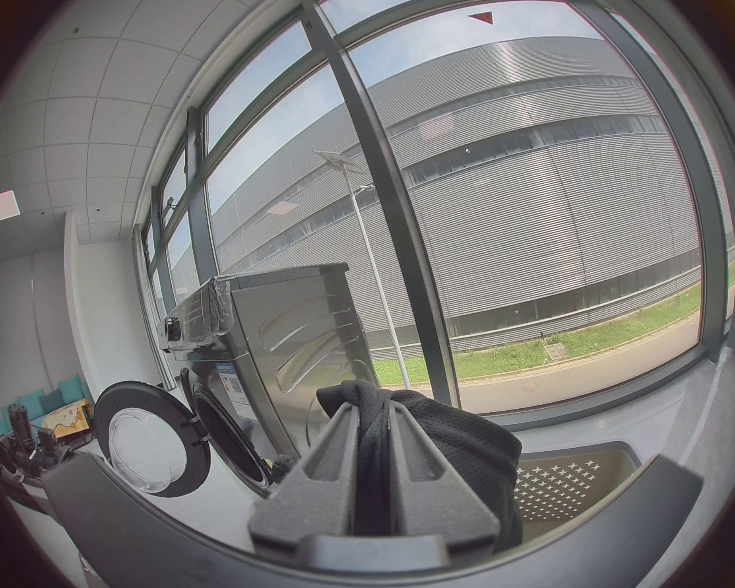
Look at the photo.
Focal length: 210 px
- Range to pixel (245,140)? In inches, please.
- 42.8 inches
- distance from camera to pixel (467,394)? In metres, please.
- 0.789 metres
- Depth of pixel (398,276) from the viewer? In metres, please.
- 0.799 metres
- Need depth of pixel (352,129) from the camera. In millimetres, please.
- 772 millimetres
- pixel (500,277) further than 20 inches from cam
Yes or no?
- yes
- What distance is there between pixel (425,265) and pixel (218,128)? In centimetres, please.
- 199.8 centimetres
